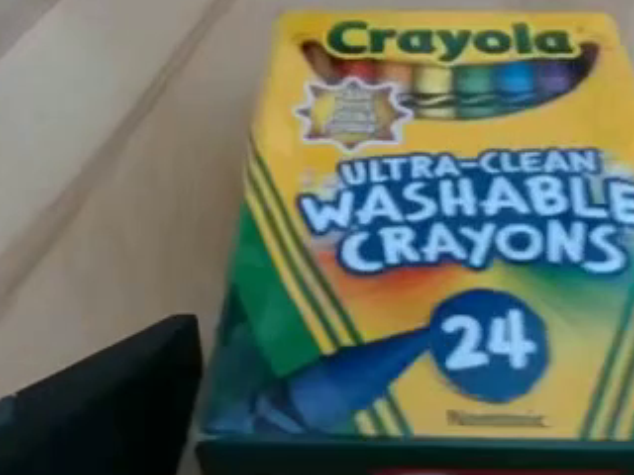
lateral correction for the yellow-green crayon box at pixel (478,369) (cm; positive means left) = -0.3
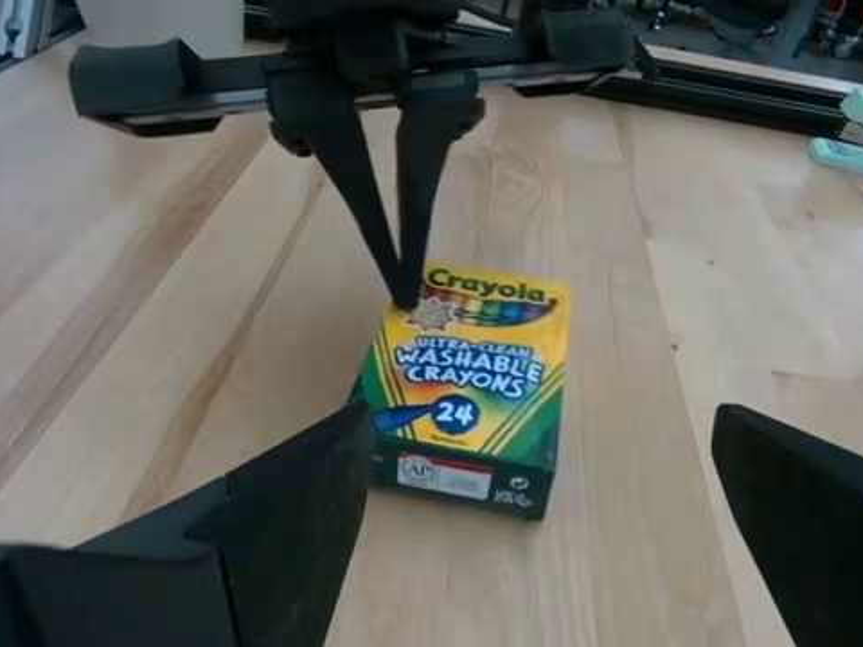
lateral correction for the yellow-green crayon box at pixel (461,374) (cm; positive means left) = +1.9
